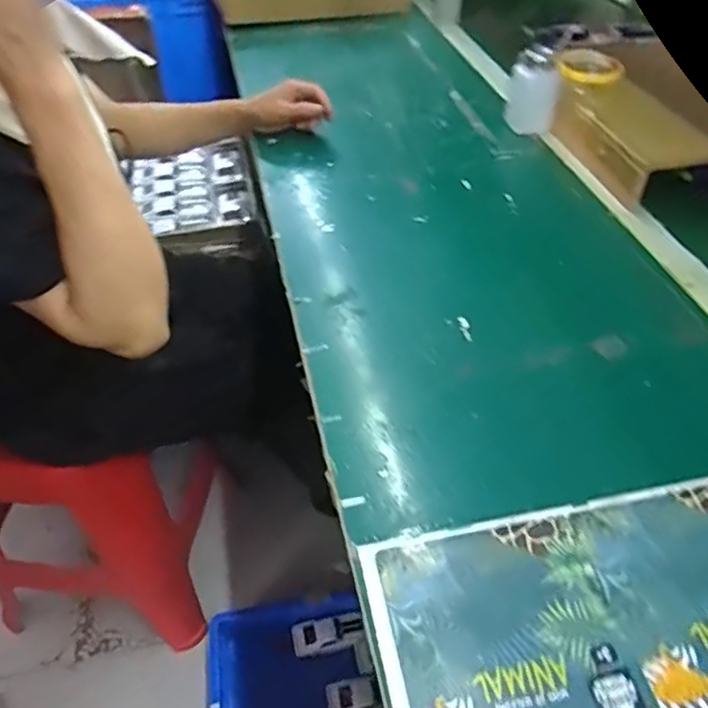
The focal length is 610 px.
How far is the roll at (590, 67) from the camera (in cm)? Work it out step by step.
Opposite edges: (556, 62), (625, 72)
Actual span ≈ 9.9 cm
Span in the image = √((625 − 556)² + (72 − 62)²) = 70 px
Depth = focal length × actual span ÷ span in the image = 610 × 9.9 ÷ 70 = 86.3 cm
